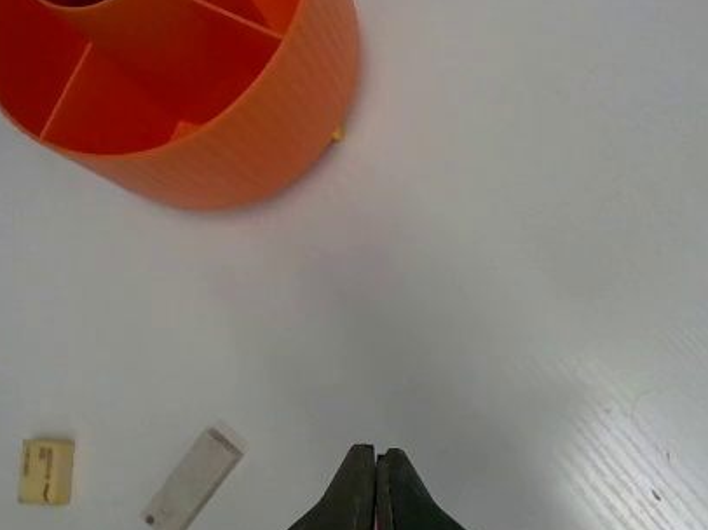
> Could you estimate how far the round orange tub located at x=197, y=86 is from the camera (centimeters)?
29.1cm
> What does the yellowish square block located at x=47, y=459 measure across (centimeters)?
2.4cm
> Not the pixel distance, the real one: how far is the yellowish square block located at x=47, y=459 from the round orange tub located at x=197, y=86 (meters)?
0.197m
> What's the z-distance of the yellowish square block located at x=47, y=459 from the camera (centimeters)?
34.5cm
